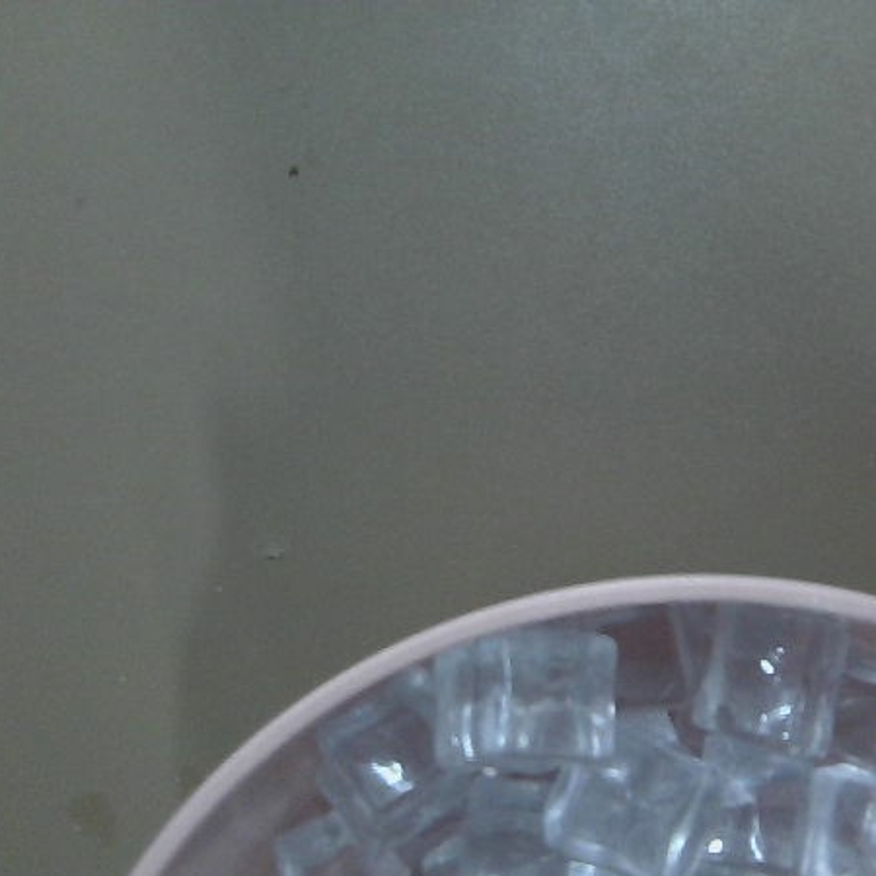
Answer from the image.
How wide is the ice cube at (522, 699) where the fingers would close on it in mm?
Answer: 29 mm
Estimate how far from the lens the ice cube at (522, 699) is. (in mm)
Answer: 146 mm
